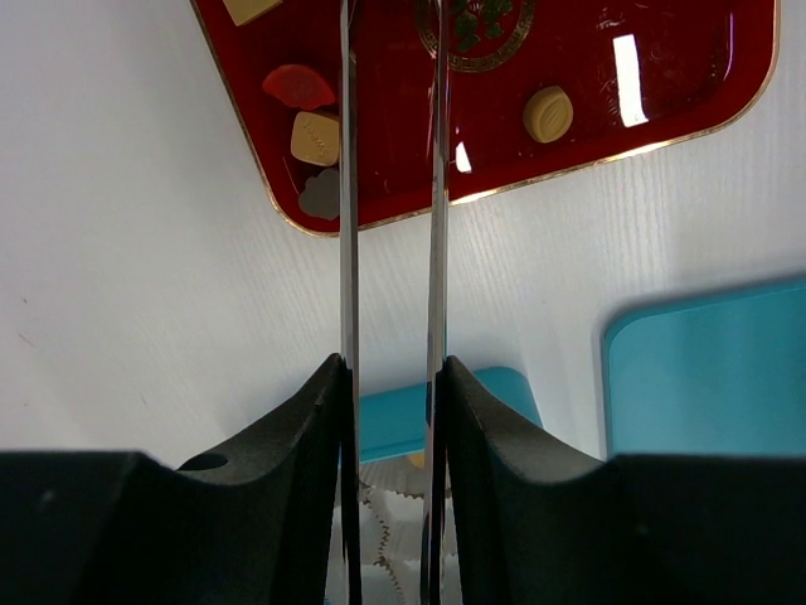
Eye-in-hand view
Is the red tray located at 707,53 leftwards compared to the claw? No.
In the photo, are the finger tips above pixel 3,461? Yes.
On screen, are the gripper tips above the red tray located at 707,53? No.
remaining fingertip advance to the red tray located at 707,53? 15.5 centimeters forward.
